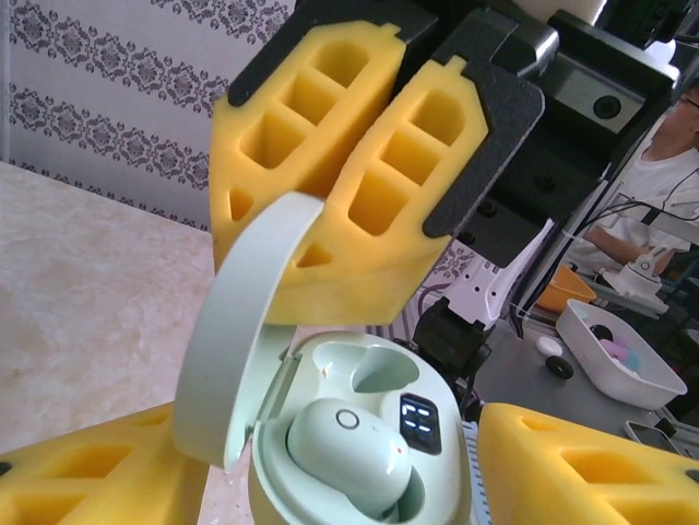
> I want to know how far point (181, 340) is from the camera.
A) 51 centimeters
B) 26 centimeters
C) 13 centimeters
A) 51 centimeters
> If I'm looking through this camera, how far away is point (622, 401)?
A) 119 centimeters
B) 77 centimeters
B) 77 centimeters
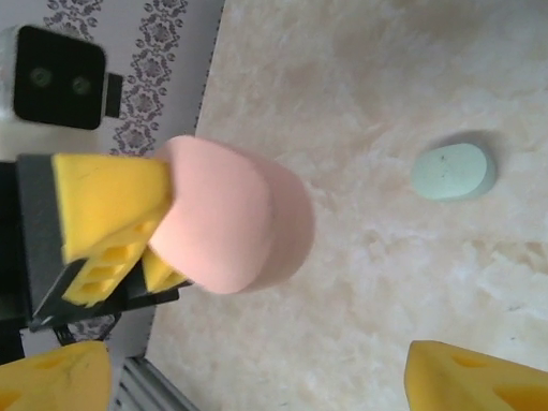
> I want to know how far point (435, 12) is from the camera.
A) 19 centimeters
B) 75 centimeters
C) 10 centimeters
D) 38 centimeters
D) 38 centimeters
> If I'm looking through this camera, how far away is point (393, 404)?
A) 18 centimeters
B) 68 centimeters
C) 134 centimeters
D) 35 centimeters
D) 35 centimeters
